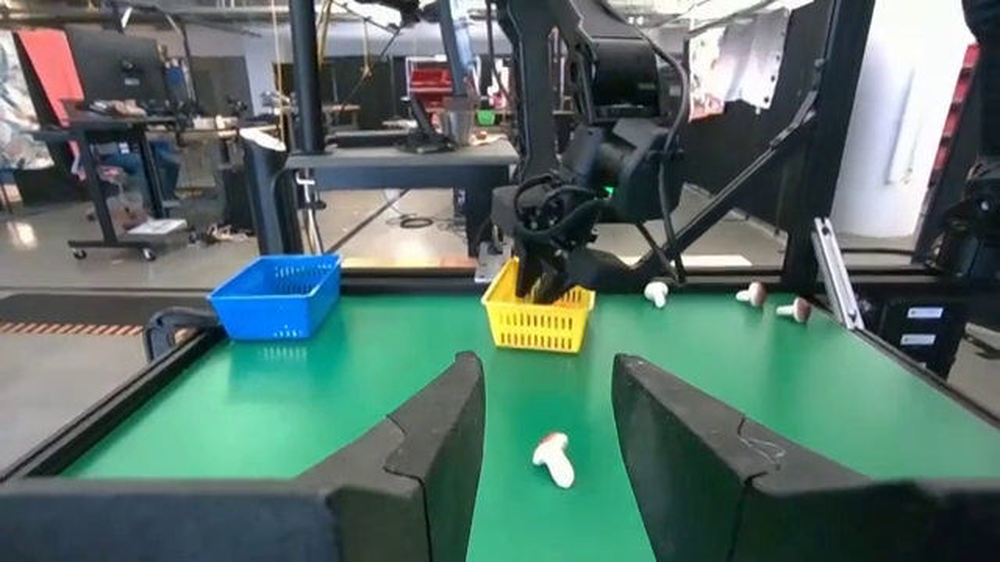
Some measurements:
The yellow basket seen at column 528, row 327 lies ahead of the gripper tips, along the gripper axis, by 0.385m.
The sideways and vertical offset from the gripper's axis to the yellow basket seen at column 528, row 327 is 0.014m right and 0.165m down.
